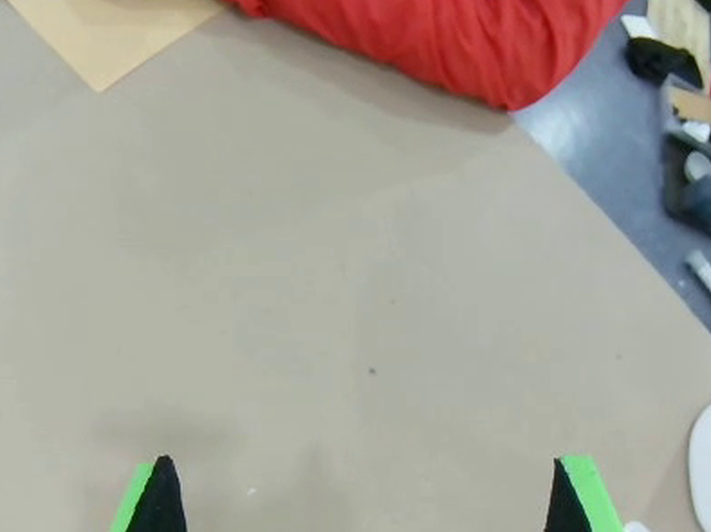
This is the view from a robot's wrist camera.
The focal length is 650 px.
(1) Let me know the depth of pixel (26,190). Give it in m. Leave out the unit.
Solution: 0.411
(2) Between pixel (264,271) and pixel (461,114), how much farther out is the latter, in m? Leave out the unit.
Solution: 0.089
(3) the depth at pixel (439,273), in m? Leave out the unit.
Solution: 0.477
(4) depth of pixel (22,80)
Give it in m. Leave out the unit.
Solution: 0.434
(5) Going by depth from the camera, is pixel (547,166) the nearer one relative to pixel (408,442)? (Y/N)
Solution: N.
